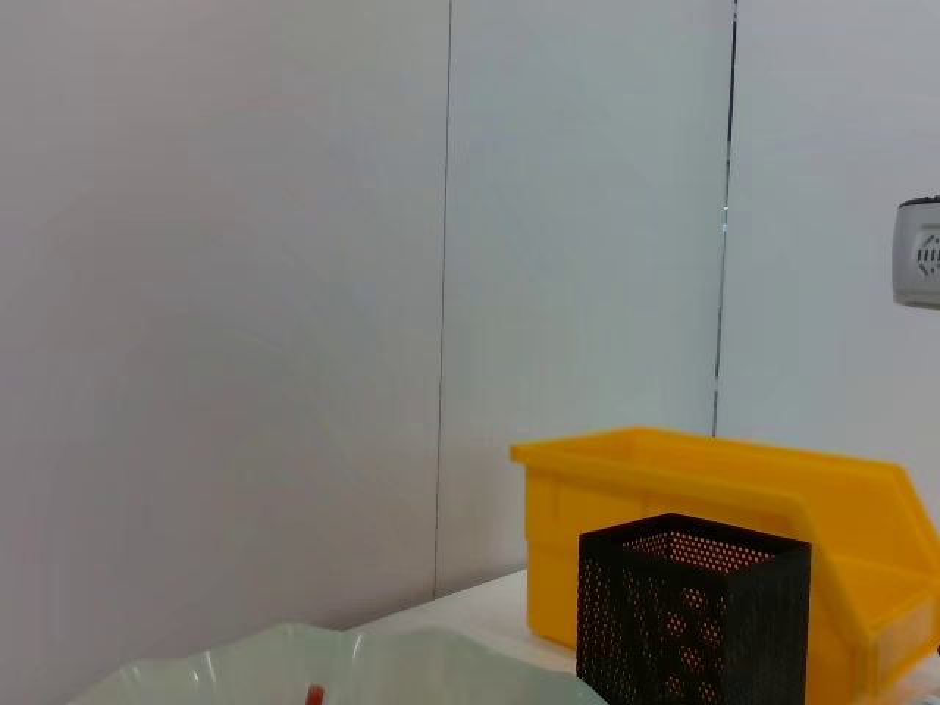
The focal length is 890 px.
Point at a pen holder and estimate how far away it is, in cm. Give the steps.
Position in the image: (691, 602)
Endpoints: (577, 609), (808, 609)
Size in pixels = 808 - 577 = 231 px
Real size ≈ 9.7 cm
Depth = focal length · real size / size in pixels = 890 · 9.7 / 231 = 37.4 cm
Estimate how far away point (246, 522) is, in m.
0.538
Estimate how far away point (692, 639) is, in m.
0.348
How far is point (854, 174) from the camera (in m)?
0.845
